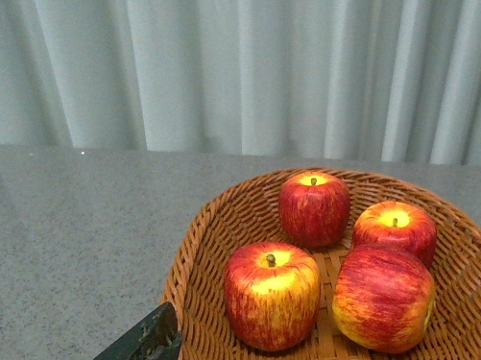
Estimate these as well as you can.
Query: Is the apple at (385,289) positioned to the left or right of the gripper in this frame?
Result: My answer: right.
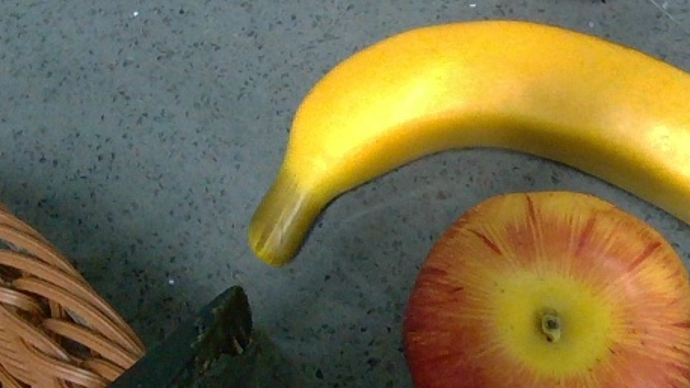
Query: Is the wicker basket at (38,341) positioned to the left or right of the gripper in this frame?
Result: My answer: left.
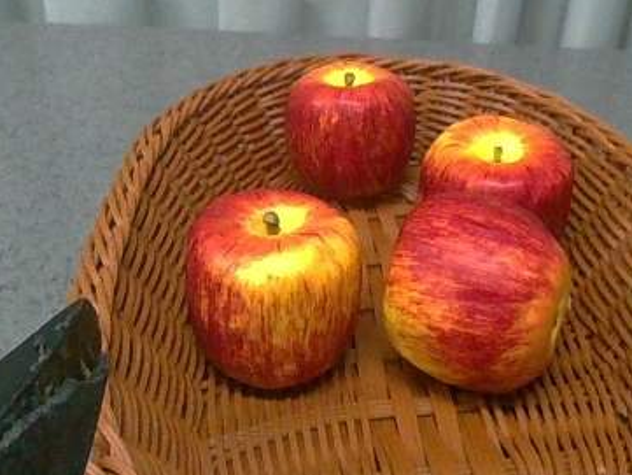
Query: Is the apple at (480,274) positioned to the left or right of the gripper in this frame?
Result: My answer: right.
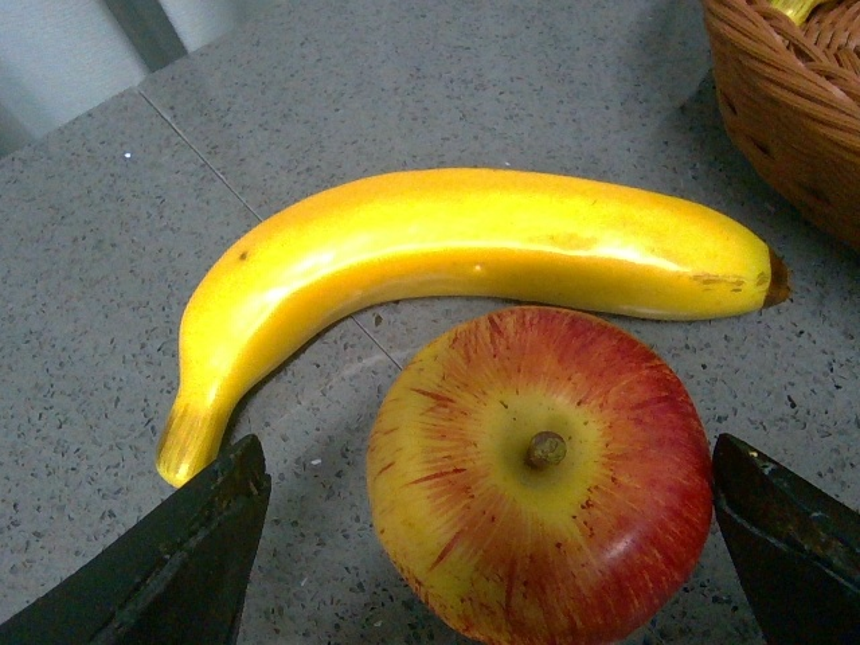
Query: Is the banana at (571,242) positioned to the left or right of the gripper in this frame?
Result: My answer: right.
